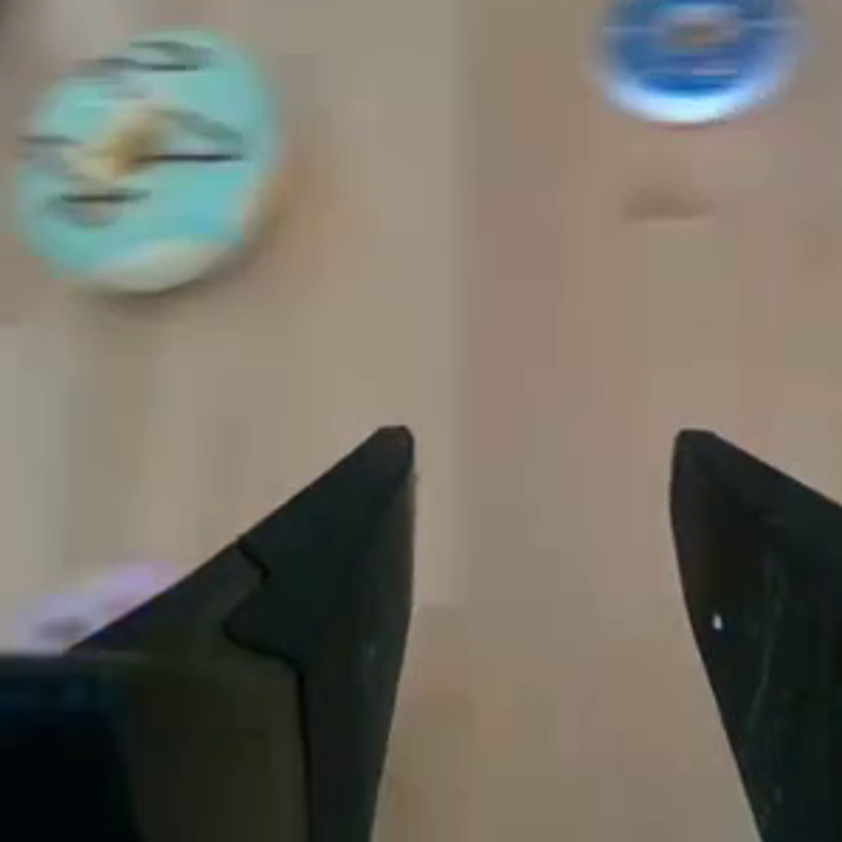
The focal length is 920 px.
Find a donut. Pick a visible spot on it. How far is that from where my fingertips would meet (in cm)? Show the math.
Where the fingertips would meet: pixel (555, 494), depth ~ 10.9 cm
Donut: pixel (150, 147), depth ~ 25.2 cm
Ahead = object depth - fingertip depth = 25.2 - 10.9 = 14.3 cm
Right of the fingertips ~ -9.7 cm
Down from the fingertips ~ -7.1 cm
Distance = sqrt(ahead**2 + right**2 + down**2) = sqrt(14.3**2 + (-9.7)**2 + (-7.1)**2) = 18.7 cm
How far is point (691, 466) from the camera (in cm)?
10.6
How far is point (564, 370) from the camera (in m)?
0.227
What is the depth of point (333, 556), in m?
0.072
